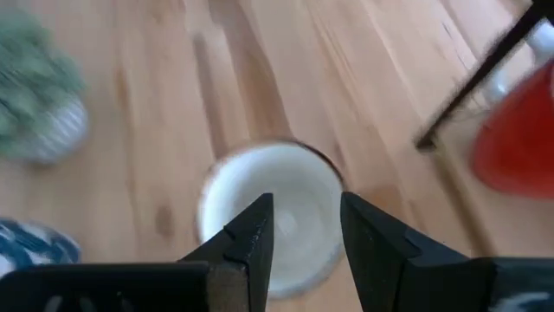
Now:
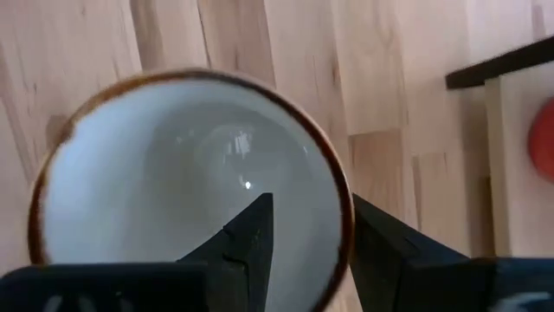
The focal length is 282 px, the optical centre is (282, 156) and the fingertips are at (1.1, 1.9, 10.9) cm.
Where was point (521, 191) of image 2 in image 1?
[489, 212]
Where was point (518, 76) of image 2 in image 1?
[449, 132]
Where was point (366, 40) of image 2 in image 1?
[355, 131]
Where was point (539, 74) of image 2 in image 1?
[461, 128]
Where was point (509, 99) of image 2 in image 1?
[450, 146]
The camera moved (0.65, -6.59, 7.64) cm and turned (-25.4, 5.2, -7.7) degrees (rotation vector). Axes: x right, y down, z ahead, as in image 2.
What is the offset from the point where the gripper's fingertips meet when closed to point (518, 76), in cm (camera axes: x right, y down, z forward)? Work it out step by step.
In image 1: (449, 132)
Lens distortion: small
Corrected for the turn = (449, 132) rotated by (25.4, -5.2, 7.7) degrees = (445, 22)
Parallax in x = 445 - 518 = -73 px
Pixels from centre = 445 - 282 = 163 px
Depth = (focal length * move right - pixels from centre * move ahead) / parallax = (282 * 0.65 - 163 * 7.64) / (-73) = (183.3 - 1245.32) / (-73) = -1062.02 / (-73) = 14.5 cm
Right of the camera: about 12.3 cm
Down from the camera: about -4.1 cm
From the fingertips = (right, down, depth) - fingertips = (12.3, -4.1, 14.5) - (1.1, 1.9, 10.9) = (11.2, -6.0, 3.6) cm
Would closing now pinch that exact spot? no
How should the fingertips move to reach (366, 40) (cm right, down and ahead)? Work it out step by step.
In image 1: (355, 131)
Lens distortion: small
Corrected for the turn = (355, 131) rotated by (25.4, -5.2, 7.7) degrees = (349, 3)
Parallax in y = 3 - 40 = -37 px
Pixels from centre = 3 - 156 = -153 px
Depth = (focal length * move down - pixels from centre * move ahead) / parallax = (282 * (-6.59) - (-153) * 7.64) / (-37) = (-1858.38 - (-1168.92)) / (-37) = -689.46 / (-37) = 18.6 cm
Right of the camera = (x - centre x) * depth / focal length = (366 - 282) * 18.6 / 282 = 5.5 cm
Down from the camera = (y - centre y) * depth / focal length = (40 - 156) * 18.6 / 282 = -7.7 cm
From the fingertips = (right, down, depth) - fingertips = (5.5, -7.7, 18.6) - (1.1, 1.9, 10.9) = (4.4, -9.6, 7.7) cm
Would closing now pinch that exact spot? no
